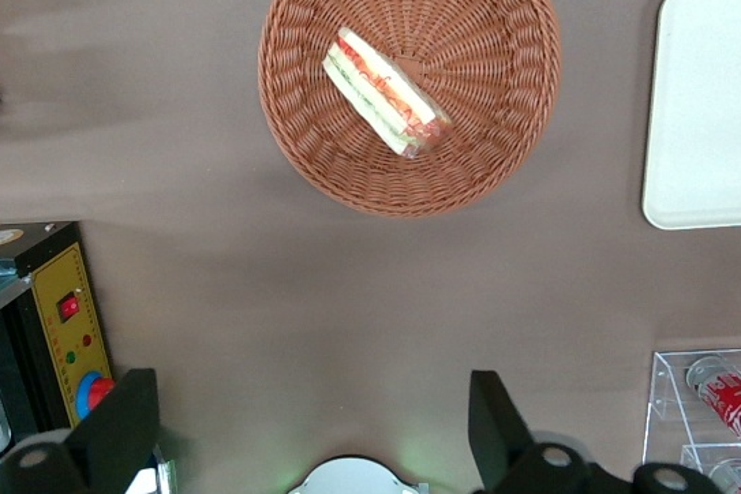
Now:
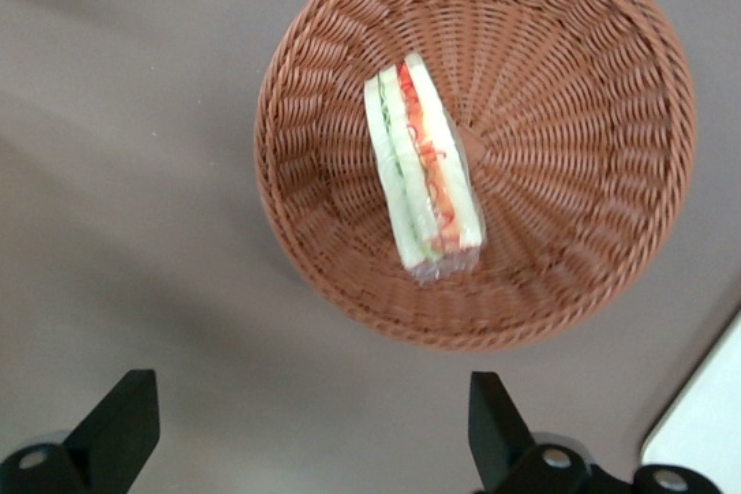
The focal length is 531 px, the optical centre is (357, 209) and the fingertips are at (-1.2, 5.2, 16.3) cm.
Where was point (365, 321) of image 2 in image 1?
[402, 213]
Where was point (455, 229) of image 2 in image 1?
[415, 116]
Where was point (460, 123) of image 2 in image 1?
[395, 55]
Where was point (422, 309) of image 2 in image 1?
[436, 187]
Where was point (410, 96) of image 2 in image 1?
[352, 55]
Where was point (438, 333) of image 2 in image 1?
[453, 196]
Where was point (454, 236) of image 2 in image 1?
[417, 120]
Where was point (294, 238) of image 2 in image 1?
[330, 184]
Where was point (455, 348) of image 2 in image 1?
[469, 199]
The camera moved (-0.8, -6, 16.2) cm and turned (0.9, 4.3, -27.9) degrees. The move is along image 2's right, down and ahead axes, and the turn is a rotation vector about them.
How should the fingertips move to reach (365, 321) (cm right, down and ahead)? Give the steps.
Same point in image 1: (402, 213)
Lens distortion: small
With the camera's turn undone = (402, 213) rotated by (-0.9, -4.3, 27.9) degrees = (355, 232)
Parallax in y = 232 − 321 = -89 px
Pixels from centre = 232 − 209 = 23 px
Depth = (focal length × move down − pixels from centre × move ahead) / parallax = (531 × (-6) − 23 × 16.2) / (-89) = (-3186 − 372.6) / (-89) = -3558.6 / (-89) = 40.0 cm
Right of the camera = (x − centre x) × depth / focal length = (365 − 357) × 40.0 / 531 = 0.6 cm
Down from the camera = (y − centre y) × depth / focal length = (321 − 209) × 40.0 / 531 = 8.4 cm
Offset = (right, down, depth) − fingertips = (0.6, 8.4, 40.0) − (-1.2, 5.2, 16.3) = (1.8, 3.2, 23.7) cm
Between the fingers? no
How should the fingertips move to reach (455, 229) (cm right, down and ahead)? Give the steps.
Same point in image 1: (415, 116)
Lens distortion: small
With the camera's turn undone = (415, 116) rotated by (-0.9, -4.3, 27.9) degrees = (411, 153)
Parallax in y = 153 − 229 = -76 px
Pixels from centre = 153 − 209 = -56 px
Depth = (focal length × move down − pixels from centre × move ahead) / parallax = (531 × (-6) − (-56) × 16.2) / (-76) = (-3186 − (-907.2)) / (-76) = -2278.8 / (-76) = 30.0 cm
Right of the camera = (x − centre x) × depth / focal length = (455 − 357) × 30.0 / 531 = 5.5 cm
Down from the camera = (y − centre y) × depth / focal length = (229 − 209) × 30.0 / 531 = 1.1 cm
Offset = (right, down, depth) − fingertips = (5.5, 1.1, 30.0) − (-1.2, 5.2, 16.3) = (6.7, -4.1, 13.7) cm
Between the fingers? no
